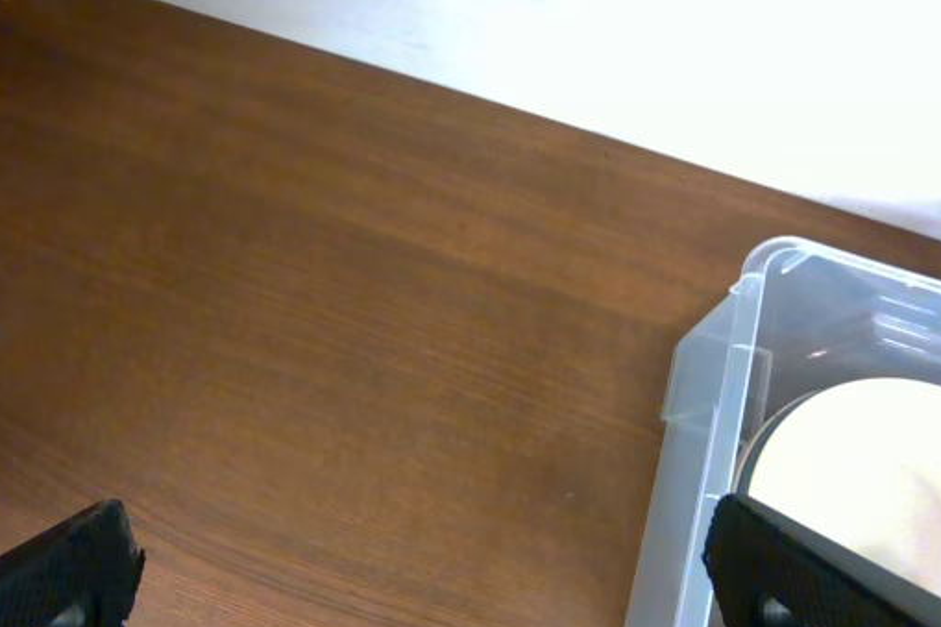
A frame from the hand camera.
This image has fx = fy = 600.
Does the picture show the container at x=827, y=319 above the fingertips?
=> Yes.
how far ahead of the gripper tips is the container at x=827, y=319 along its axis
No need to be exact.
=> I'd say 27 cm.
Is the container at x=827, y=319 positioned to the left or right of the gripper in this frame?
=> The answer is right.
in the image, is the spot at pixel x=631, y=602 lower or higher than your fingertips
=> The spot at pixel x=631, y=602 is lower in the image.
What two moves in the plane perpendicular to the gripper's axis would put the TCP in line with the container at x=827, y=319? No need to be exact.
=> Go 25 cm to the right and 10 cm down.
